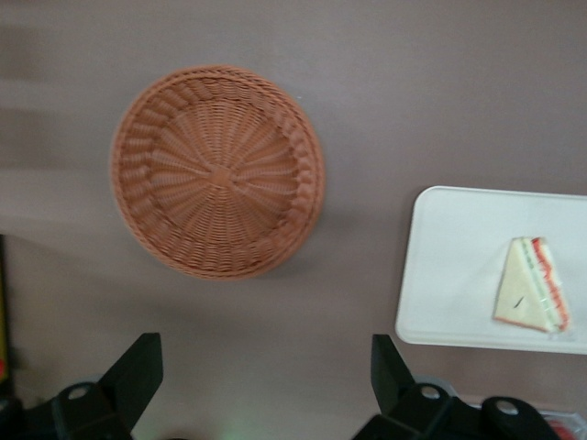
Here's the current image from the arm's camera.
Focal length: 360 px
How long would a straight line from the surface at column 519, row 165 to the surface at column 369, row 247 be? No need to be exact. 26 cm
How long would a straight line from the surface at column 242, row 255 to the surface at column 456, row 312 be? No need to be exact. 36 cm
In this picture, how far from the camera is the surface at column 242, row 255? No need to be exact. 54 cm
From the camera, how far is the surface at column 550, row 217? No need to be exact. 55 cm
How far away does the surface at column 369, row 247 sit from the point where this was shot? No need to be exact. 56 cm
